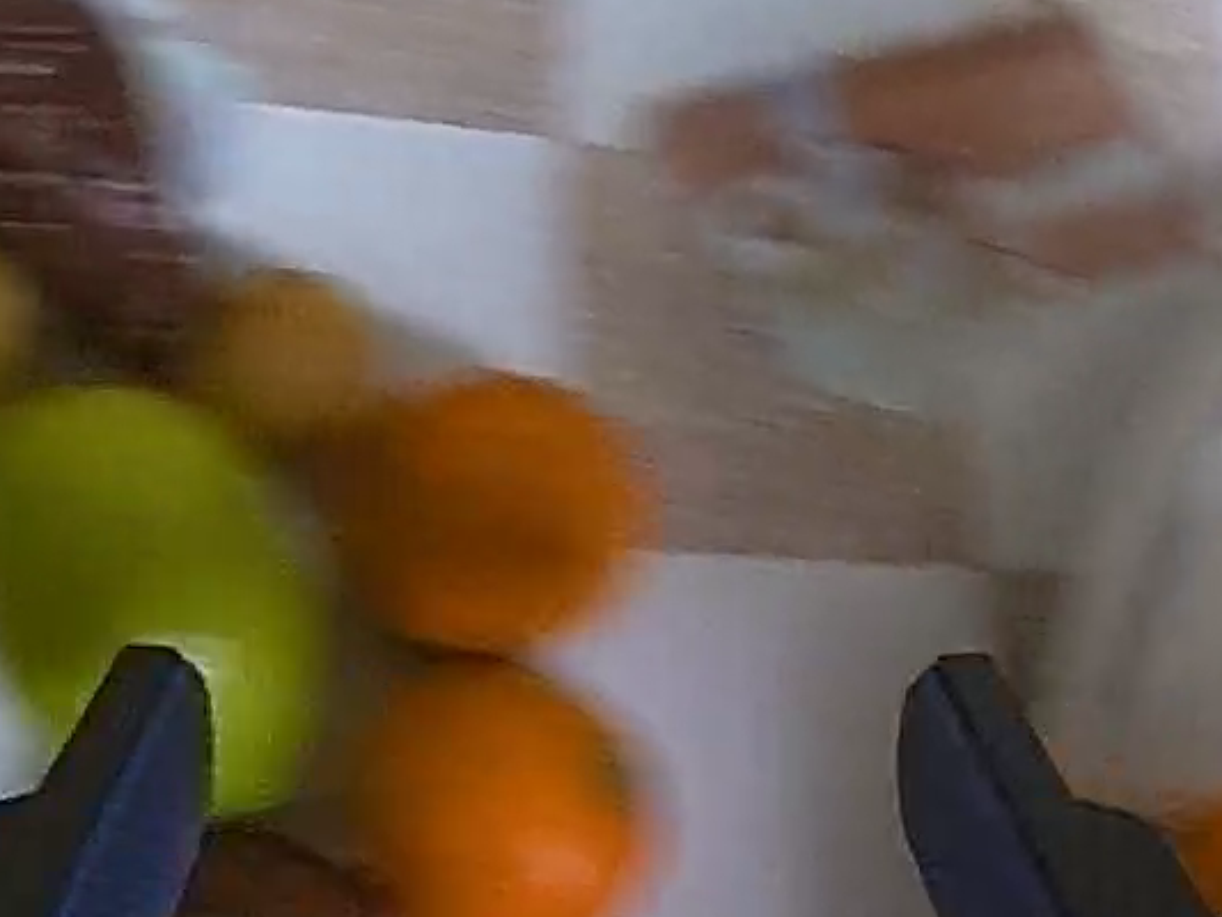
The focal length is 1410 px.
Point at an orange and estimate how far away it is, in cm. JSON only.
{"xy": [496, 814], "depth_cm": 14.6}
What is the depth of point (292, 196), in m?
0.198
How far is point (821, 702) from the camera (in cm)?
19.1
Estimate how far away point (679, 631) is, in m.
0.190
